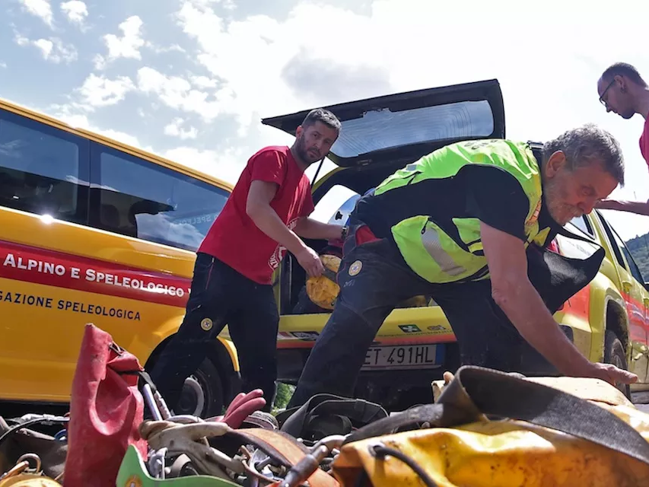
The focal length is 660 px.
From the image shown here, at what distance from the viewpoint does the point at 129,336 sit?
3.98m

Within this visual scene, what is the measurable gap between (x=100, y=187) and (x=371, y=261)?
2137mm

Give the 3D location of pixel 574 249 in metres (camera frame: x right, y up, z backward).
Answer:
(1.39, -0.04, -3.61)

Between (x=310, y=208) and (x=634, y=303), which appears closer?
(x=310, y=208)

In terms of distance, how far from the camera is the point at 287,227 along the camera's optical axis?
3225mm

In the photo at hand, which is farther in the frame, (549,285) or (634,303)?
(634,303)

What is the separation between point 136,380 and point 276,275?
9.12 feet

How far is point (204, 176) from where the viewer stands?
4.77 m

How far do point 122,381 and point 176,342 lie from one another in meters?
2.02

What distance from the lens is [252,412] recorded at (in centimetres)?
133

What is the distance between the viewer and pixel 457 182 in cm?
230

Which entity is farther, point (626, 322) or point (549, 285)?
point (626, 322)

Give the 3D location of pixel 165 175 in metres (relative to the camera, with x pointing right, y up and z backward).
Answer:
(-1.05, 0.45, -4.47)

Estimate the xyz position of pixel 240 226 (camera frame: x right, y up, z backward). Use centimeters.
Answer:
(-41, 8, -331)

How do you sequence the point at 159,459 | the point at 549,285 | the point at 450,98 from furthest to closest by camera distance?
the point at 450,98
the point at 549,285
the point at 159,459

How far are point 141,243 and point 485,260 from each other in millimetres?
2342

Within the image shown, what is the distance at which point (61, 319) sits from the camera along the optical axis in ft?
11.8

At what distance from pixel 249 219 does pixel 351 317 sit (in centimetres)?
113

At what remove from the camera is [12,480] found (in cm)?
120

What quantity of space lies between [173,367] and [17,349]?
863mm

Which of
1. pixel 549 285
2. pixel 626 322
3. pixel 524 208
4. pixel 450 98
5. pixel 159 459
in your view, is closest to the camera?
pixel 159 459

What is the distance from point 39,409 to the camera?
3.75 metres

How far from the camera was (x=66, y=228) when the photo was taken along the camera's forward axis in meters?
3.64
